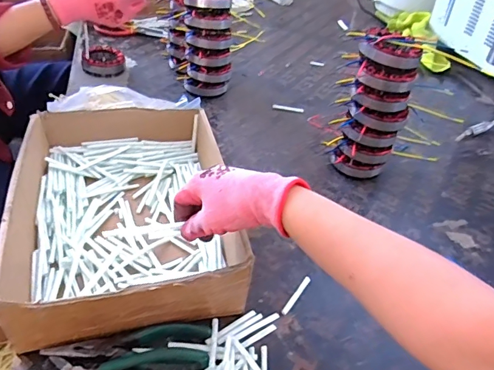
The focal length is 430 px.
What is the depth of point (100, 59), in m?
0.871
